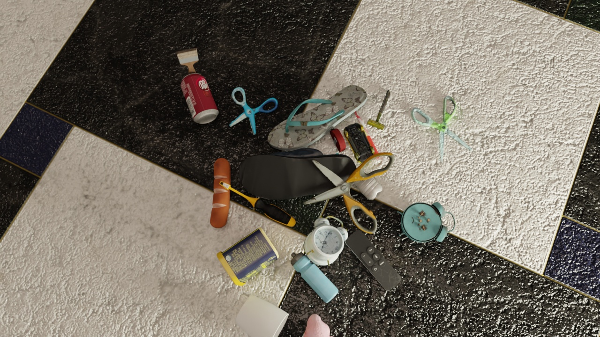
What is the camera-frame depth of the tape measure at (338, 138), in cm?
102.2
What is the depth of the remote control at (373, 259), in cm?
97.0
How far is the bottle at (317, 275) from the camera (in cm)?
94.9
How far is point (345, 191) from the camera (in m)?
0.949
